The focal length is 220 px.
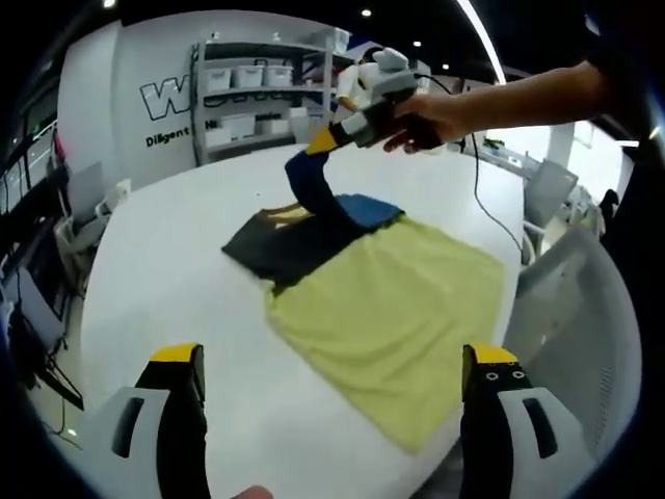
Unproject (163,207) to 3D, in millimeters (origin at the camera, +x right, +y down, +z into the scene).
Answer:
(-497, -118, 481)

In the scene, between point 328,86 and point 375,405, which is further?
point 328,86

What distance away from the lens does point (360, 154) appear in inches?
39.80

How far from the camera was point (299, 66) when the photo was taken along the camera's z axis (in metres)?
2.29

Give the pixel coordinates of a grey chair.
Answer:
(576, 312)

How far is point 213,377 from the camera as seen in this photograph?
0.17m

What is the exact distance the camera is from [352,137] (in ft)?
0.88

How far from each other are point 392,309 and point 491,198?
0.71m

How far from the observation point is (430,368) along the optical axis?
0.19 metres

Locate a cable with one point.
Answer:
[478,195]

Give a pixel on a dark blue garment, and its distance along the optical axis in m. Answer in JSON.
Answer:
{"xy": [287, 244], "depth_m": 0.347}

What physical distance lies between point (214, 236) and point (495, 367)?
431 millimetres

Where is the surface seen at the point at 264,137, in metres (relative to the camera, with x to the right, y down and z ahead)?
(-0.762, -1.164, 2.022)

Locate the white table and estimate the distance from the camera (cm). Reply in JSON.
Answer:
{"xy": [167, 282], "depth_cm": 26.3}

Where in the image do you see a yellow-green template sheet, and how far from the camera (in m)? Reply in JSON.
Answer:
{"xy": [395, 312], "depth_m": 0.251}

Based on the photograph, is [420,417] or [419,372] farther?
[419,372]

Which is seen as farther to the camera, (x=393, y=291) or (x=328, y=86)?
(x=328, y=86)

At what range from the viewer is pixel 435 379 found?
0.18 m

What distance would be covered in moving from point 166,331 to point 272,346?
14.2 centimetres

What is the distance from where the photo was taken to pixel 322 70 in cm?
248.9

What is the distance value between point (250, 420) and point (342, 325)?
5.54 inches

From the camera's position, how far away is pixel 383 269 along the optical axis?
31.5 cm
